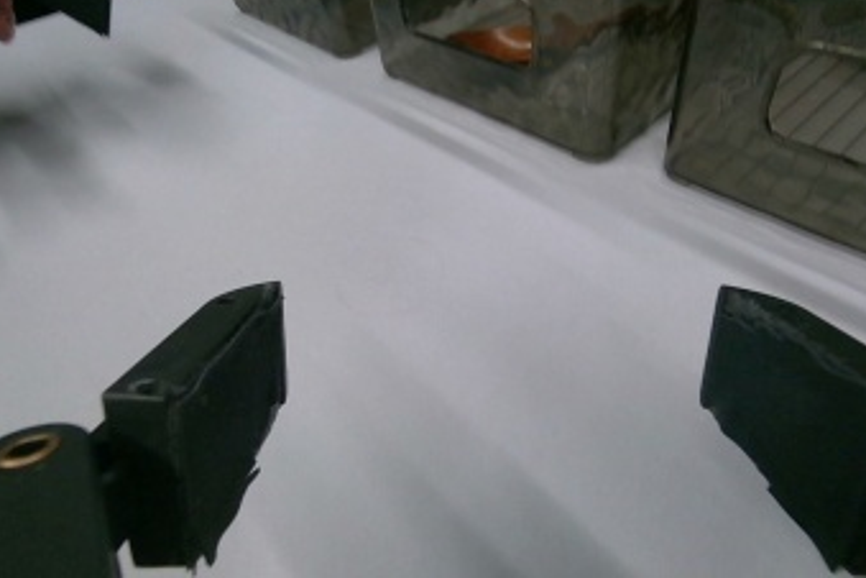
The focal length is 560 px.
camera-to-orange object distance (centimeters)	28
